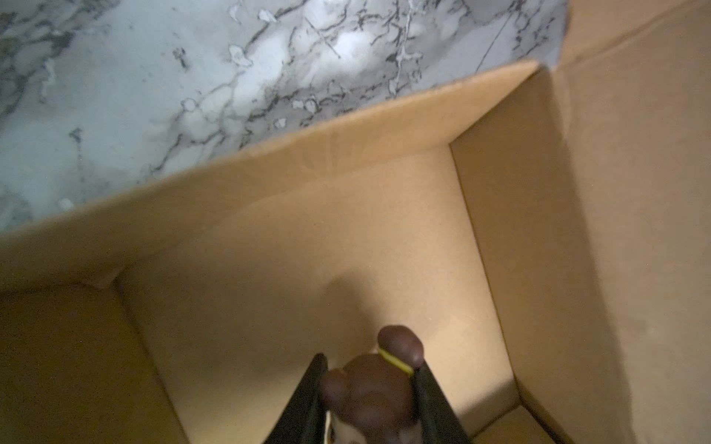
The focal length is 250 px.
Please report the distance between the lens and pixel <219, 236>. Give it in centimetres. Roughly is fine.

roughly 10 cm

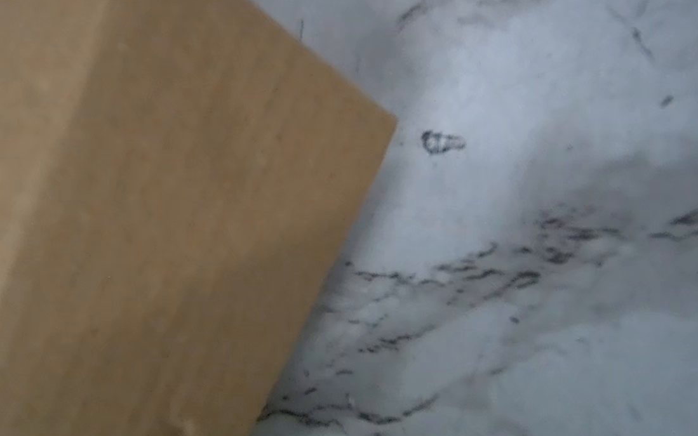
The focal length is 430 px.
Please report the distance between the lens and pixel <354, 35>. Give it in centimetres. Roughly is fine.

roughly 11 cm

